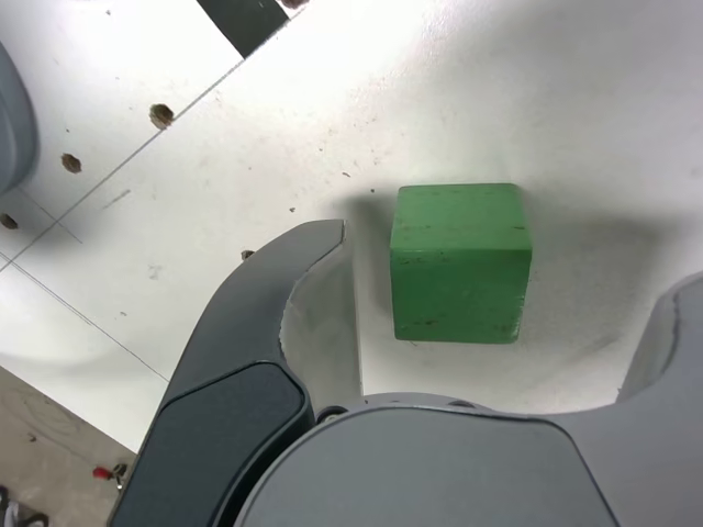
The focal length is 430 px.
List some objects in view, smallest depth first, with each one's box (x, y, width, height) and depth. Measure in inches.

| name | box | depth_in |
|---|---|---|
| green wooden cube | [390, 183, 142, 161] | 4.7 |
| small red object | [92, 467, 21, 13] | 83.3 |

